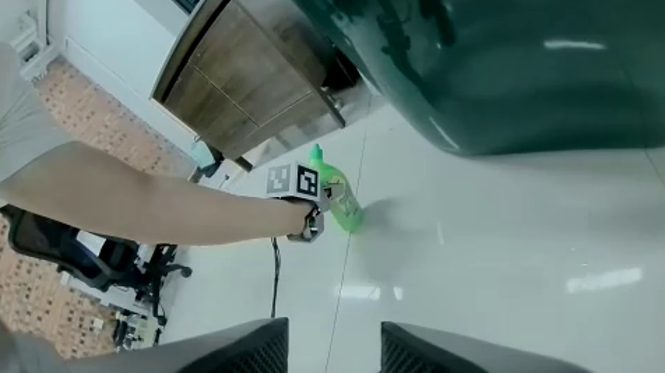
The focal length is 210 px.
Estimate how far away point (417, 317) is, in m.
0.38
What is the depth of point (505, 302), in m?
0.30
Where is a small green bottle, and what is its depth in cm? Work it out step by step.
Position in the image: (345, 206)
Edges: (313, 144), (356, 229)
Span in the image = √((356 − 313)² + (229 − 144)²) = 95 px
Actual span ≈ 24.0 cm
Distance = focal length × actual span / span in the image = 210 × 24.0 / 95 = 53.1 cm
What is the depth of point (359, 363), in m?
0.39
